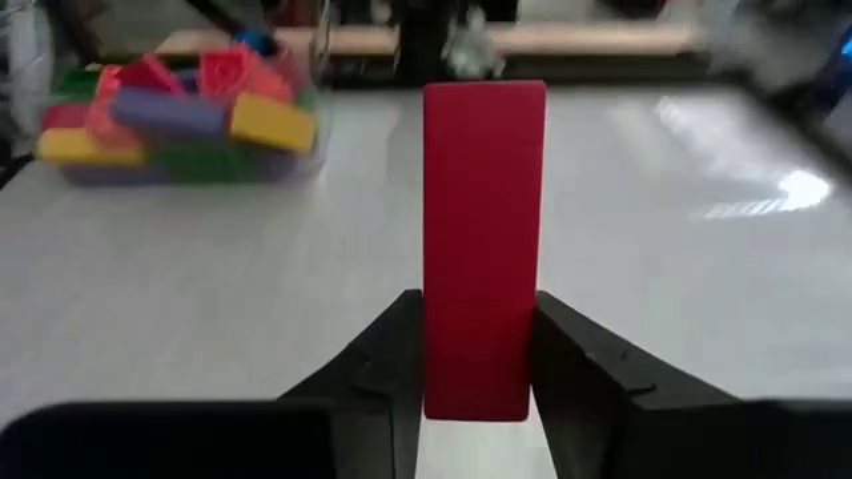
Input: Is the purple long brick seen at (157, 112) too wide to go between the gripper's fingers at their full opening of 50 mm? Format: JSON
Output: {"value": false}
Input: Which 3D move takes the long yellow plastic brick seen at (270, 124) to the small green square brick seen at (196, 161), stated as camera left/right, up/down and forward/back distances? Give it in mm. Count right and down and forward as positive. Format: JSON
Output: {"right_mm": -63, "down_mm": 27, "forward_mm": 10}
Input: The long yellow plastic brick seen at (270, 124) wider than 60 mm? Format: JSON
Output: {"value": false}
